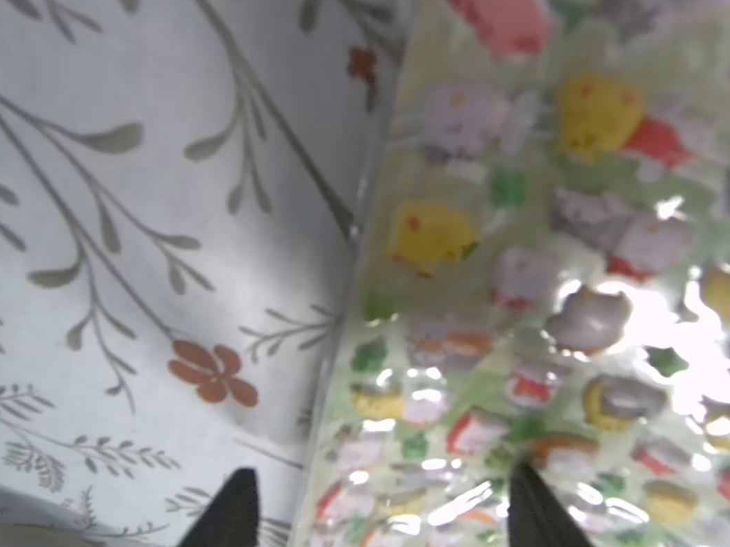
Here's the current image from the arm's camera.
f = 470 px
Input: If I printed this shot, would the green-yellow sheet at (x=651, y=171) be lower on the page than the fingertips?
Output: No.
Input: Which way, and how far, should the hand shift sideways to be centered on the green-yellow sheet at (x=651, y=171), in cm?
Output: 3.2 cm to the right.
